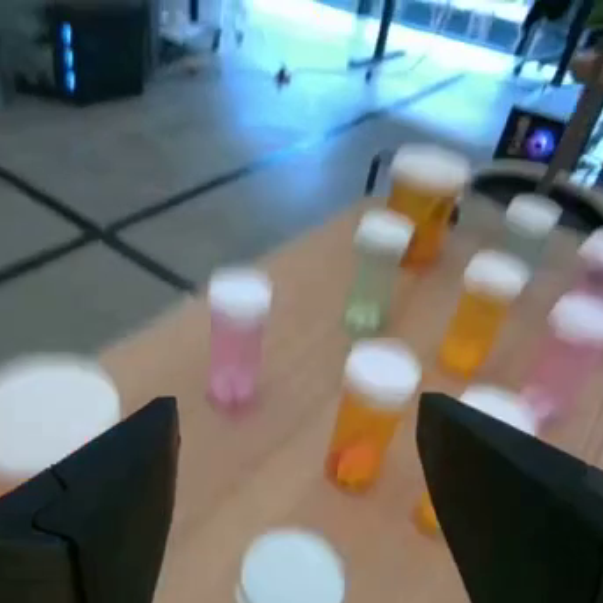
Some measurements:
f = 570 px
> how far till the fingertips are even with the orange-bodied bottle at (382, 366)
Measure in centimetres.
~9.6 centimetres
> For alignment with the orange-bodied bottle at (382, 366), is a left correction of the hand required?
no
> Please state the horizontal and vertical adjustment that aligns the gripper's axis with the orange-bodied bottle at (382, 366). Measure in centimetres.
4.0 centimetres right and 3.2 centimetres down
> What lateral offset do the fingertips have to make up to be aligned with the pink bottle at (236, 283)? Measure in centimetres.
1.4 centimetres left
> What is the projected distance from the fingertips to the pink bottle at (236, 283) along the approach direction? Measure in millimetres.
~137 millimetres
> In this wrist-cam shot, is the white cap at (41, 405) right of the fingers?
no
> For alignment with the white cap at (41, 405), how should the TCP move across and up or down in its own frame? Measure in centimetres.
7.4 centimetres left and 3.0 centimetres down
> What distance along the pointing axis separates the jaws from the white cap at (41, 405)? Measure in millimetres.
~61 millimetres
